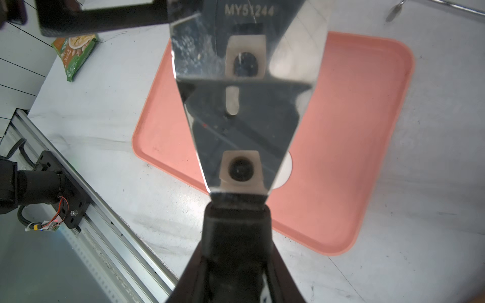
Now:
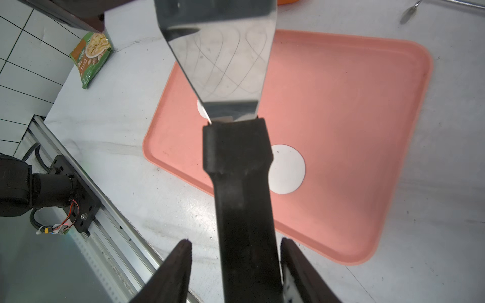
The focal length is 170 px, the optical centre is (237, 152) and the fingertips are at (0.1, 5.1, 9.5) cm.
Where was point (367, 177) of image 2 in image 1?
[350, 172]
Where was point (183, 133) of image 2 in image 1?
[173, 130]
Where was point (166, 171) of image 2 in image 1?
[156, 167]
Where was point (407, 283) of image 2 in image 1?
[383, 271]
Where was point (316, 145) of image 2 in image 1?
[302, 141]
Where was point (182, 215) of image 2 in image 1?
[173, 210]
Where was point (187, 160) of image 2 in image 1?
[177, 156]
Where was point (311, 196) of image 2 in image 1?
[297, 190]
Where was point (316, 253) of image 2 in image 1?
[301, 245]
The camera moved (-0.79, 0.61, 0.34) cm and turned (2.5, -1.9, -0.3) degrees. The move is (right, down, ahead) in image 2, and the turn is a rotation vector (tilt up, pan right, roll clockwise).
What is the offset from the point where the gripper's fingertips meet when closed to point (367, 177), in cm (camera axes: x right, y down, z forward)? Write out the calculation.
Match in image 1: (350, 172)
Lens distortion: small
With the camera's turn undone = (350, 172) rotated by (-2.5, 1.9, 0.3) degrees = (359, 181)
Shift in x = 359 - 367 = -8 px, too small to triangulate
Depth by eye ≈ 21.2 cm
Right of the camera ≈ 16.3 cm
Down from the camera ≈ 2.9 cm
From the fingertips = (right, down, depth) - fingertips = (16.3, 2.9, 21.2) - (0.1, 5.1, 9.5) = (16.2, -2.2, 11.7) cm
Would the fingertips close on that exact spot? no
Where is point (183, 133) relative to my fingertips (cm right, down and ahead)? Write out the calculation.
Match in image 1: (173, 130)
Lens distortion: small
With the camera's turn undone = (173, 130) rotated by (-2.5, 1.9, 0.3) degrees = (180, 137)
Shift in y = 137 - 133 = 4 px, too small to triangulate
Depth by eye ≈ 31.8 cm
Right of the camera ≈ -10.1 cm
Down from the camera ≈ -3.2 cm
From the fingertips = (right, down, depth) - fingertips = (-10.1, -3.2, 31.8) - (0.1, 5.1, 9.5) = (-10.2, -8.3, 22.3) cm
Would the fingertips close on that exact spot? no
